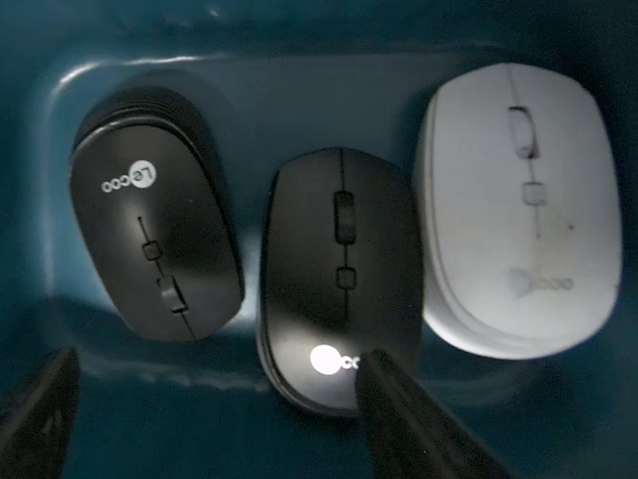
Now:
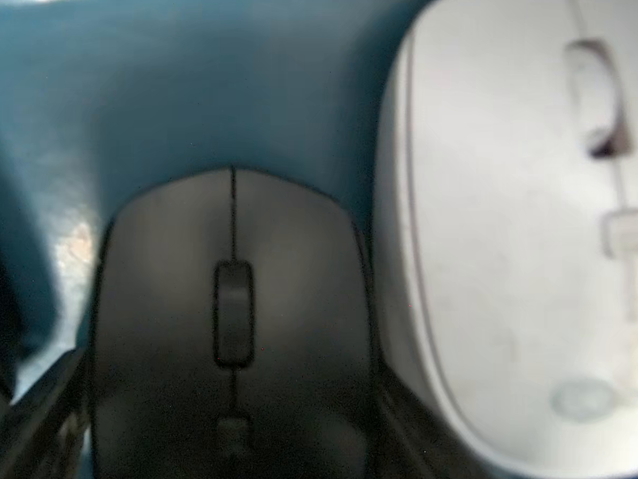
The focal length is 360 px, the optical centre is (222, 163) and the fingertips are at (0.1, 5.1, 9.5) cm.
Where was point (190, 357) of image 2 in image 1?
[323, 237]
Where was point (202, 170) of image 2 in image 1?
[325, 149]
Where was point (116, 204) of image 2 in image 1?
[281, 163]
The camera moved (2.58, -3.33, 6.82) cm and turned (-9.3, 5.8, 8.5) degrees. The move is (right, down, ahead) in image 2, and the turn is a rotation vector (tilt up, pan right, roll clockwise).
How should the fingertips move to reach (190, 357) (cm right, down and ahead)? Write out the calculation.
In image 1: (323, 237)
Lens distortion: small
Corrected for the turn = (323, 237) rotated by (9.3, -5.8, -8.5) degrees = (289, 164)
Disparity in y = 164 - 357 = -193 px
Pixels from centre = 164 - 163 = 1 px
Depth = (focal length × move down - pixels from centre × move ahead) / disparity = (360 × (-3.33) - 1 × 6.82) / (-193) = (-1198.8 - 6.82) / (-193) = -1205.62 / (-193) = 6.2 cm
Right of the camera ≈ -0.6 cm
Down from the camera ≈ 3.1 cm
From the fingertips = (right, down, depth) - fingertips = (-0.6, 3.1, 6.2) - (0.1, 5.1, 9.5) = (-0.7, -2.0, -3.3) cm
Between the fingers? no
